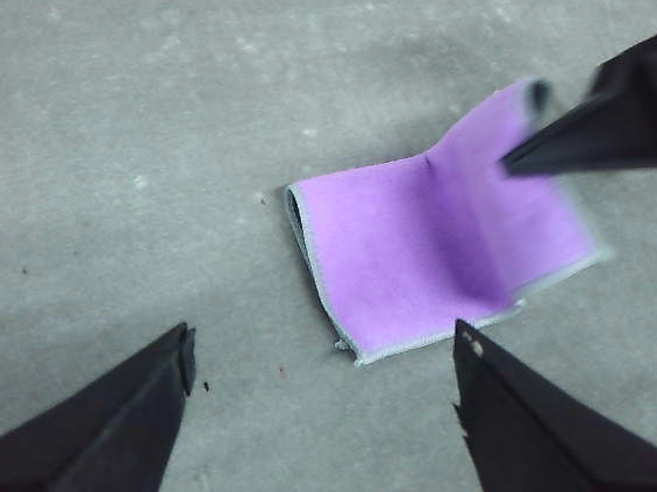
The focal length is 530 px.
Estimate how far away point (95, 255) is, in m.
0.322
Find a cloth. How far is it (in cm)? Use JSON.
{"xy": [418, 242], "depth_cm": 36.0}
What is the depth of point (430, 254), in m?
0.360
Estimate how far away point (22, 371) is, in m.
0.286
